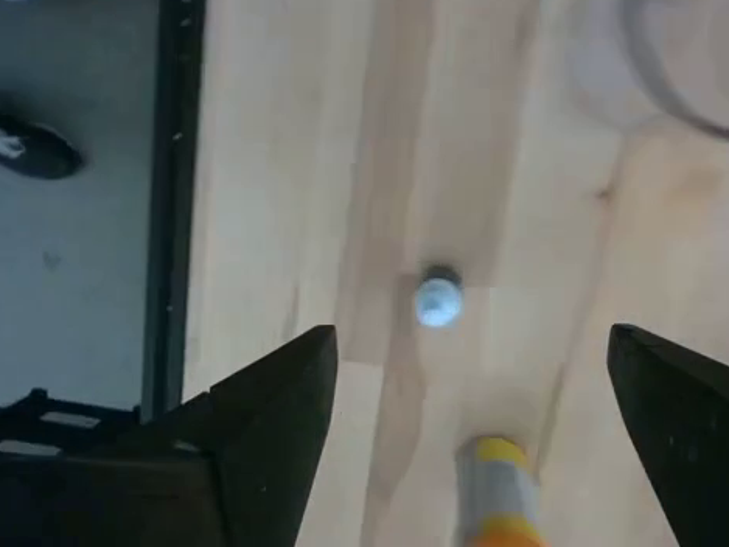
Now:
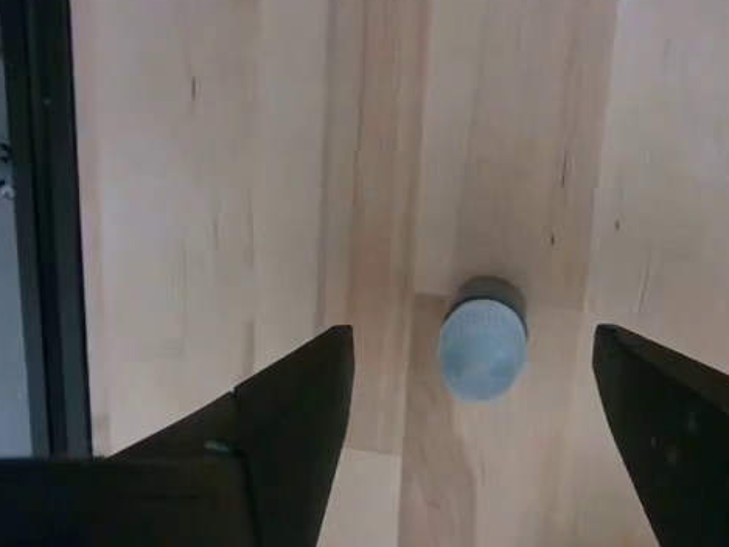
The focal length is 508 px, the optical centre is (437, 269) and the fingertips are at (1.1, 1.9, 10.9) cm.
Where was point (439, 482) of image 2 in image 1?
[405, 381]
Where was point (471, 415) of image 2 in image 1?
[426, 345]
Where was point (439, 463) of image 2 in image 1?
[406, 370]
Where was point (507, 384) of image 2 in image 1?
[450, 322]
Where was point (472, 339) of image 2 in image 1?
[431, 300]
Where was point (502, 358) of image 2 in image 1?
[448, 309]
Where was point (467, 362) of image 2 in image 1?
[427, 313]
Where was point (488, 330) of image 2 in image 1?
[441, 296]
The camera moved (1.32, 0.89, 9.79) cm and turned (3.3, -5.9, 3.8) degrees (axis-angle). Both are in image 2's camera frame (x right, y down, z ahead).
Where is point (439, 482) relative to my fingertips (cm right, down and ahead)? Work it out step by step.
Match in image 1: (405, 381)
Lens distortion: small
Without the rotation = (405, 381) rotated by (-3.3, 5.9, -3.8) degrees = (466, 412)
Shift in y = 412 − 482 = -70 px
Pixels from centre = 412 − 269 = 143 px
Depth = (focal length × move down − pixels from centre × move ahead) / shift = (508 × 0.89 − 143 × 9.79) / (-70) = (452.12 − 1399.97) / (-70) = -947.85 / (-70) = 13.5 cm
Right of the camera = (x − centre x) × depth / focal length = (439 − 437) × 13.5 / 508 = 0.1 cm
Down from the camera = (y − centre y) × depth / focal length = (482 − 269) × 13.5 / 508 = 5.7 cm
Offset = (right, down, depth) − fingertips = (0.1, 5.7, 13.5) − (1.1, 1.9, 10.9) = (-1.0, 3.8, 2.6) cm
Between the fingers? no
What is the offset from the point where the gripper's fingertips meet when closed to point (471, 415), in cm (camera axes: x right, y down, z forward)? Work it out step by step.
Match in image 1: (426, 345)
Lens distortion: small
Without the rotation = (426, 345) rotated by (-3.3, 5.9, -3.8) degrees = (485, 374)
Shift in y = 374 − 415 = -41 px
Pixels from centre = 374 − 269 = 105 px
Depth = (focal length × move down − pixels from centre × move ahead) / shift = (508 × 0.89 − 105 × 9.79) / (-41) = (452.12 − 1027.95) / (-41) = -575.83 / (-41) = 14.0 cm
Right of the camera = (x − centre x) × depth / focal length = (471 − 437) × 14.0 / 508 = 0.9 cm
Down from the camera = (y − centre y) × depth / focal length = (415 − 269) × 14.0 / 508 = 4.0 cm
Offset = (right, down, depth) − fingertips = (0.9, 4.0, 14.0) − (1.1, 1.9, 10.9) = (-0.2, 2.1, 3.1) cm
Between the fingers? no
